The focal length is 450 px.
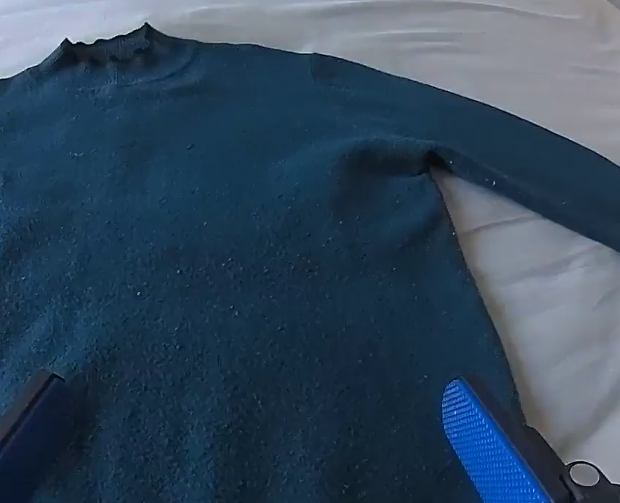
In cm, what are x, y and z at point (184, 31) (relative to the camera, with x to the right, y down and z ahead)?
(-14.8, -27.2, 49.6)

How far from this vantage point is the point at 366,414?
248 mm

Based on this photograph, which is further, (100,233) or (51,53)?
(51,53)

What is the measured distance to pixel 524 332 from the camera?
300 mm

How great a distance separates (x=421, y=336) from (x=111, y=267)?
209mm

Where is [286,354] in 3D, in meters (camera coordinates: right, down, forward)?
(-0.013, 0.061, 0.266)

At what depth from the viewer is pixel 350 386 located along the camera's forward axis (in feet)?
0.845

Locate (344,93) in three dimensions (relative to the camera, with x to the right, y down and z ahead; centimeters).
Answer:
(3.7, -15.7, 43.4)

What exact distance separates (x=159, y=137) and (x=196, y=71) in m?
0.111

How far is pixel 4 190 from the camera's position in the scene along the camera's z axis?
0.309m

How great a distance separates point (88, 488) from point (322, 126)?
13.14 inches

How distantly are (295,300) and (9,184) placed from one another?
0.254 m

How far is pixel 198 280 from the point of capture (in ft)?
0.945

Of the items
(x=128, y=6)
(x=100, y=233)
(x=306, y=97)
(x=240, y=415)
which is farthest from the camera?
(x=128, y=6)

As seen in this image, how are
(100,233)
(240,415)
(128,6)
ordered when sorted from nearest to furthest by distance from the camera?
(240,415) → (100,233) → (128,6)

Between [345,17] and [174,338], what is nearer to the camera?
[174,338]

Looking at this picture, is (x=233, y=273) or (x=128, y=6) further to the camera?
(x=128, y=6)

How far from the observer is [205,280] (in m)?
0.289

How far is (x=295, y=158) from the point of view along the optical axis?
0.359 meters

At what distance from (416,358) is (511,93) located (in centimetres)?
38.7

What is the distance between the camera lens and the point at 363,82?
454 mm

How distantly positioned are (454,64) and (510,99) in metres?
0.084

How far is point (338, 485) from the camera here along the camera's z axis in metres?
0.220
